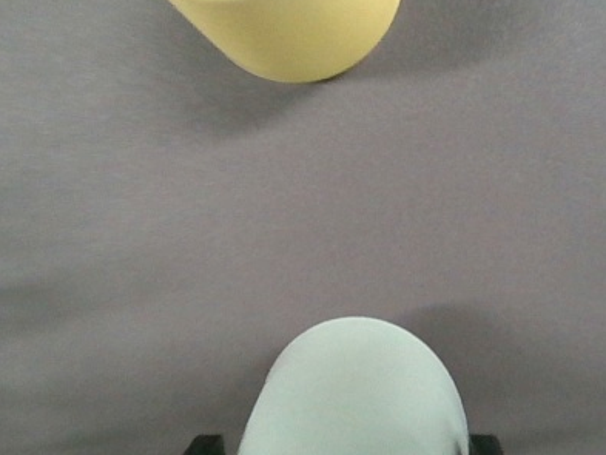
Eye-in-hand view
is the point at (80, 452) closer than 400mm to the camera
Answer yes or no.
Yes
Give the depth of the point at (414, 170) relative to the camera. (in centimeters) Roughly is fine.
21cm
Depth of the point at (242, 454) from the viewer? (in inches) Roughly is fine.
6in
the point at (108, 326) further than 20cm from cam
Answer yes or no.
Yes
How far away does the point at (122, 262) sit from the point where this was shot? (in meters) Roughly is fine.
0.24m
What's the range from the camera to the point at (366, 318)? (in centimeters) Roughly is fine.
21cm
